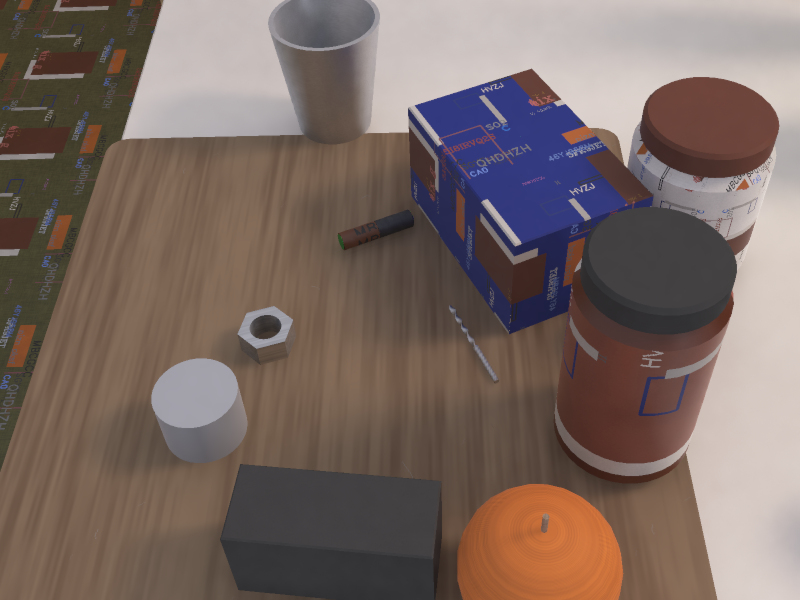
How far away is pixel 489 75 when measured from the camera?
2.207 ft

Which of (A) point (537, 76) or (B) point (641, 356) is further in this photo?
(A) point (537, 76)

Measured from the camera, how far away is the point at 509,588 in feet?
1.201

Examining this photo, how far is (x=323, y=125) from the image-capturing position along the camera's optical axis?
0.613 m

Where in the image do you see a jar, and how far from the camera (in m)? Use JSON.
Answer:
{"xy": [707, 153], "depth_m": 0.463}

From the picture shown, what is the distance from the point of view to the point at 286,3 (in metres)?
0.598

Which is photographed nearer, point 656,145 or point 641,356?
point 641,356

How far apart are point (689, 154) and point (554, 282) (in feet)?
0.298

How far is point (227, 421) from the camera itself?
1.500ft

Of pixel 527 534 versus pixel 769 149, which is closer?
pixel 527 534

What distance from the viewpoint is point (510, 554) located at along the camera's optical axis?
0.369 metres

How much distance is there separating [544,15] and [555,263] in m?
0.301

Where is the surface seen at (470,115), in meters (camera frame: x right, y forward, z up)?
(0.038, 0.532, 0.100)

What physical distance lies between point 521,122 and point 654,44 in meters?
0.216

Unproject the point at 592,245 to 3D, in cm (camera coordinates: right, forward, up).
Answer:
(7.6, 38.6, 2.2)

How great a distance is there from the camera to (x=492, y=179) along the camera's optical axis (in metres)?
0.497

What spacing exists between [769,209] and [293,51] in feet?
0.962

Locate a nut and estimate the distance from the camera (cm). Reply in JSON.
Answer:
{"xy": [263, 325], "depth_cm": 51.9}

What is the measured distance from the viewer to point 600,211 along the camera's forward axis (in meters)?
0.478
